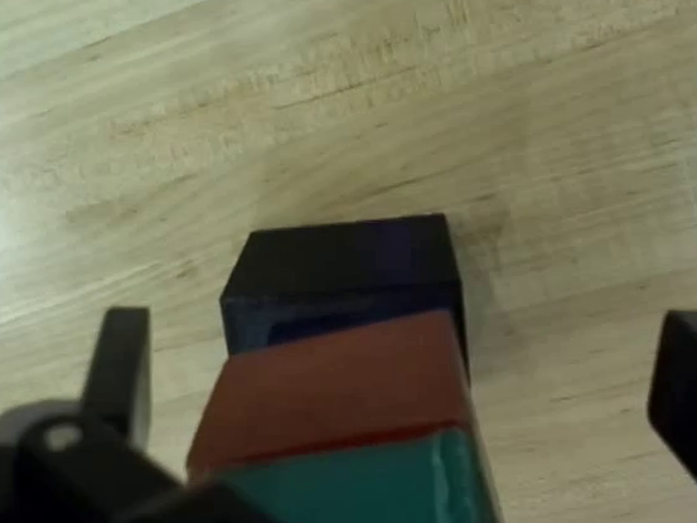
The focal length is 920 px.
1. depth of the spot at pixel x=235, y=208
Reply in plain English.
Close to 0.322 metres.
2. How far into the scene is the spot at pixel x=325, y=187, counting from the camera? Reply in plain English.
I'd say 0.317 metres.
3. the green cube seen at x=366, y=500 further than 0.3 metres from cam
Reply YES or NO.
NO
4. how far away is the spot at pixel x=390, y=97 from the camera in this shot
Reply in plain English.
I'd estimate 0.307 metres.
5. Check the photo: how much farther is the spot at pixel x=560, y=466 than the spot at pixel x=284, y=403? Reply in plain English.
Something like 0.171 metres.
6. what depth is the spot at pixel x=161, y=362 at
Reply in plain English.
Its depth is about 0.342 metres.
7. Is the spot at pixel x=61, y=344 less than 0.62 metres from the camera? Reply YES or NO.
YES
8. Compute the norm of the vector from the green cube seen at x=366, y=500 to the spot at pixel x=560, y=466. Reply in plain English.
Straight line: 0.220 metres.
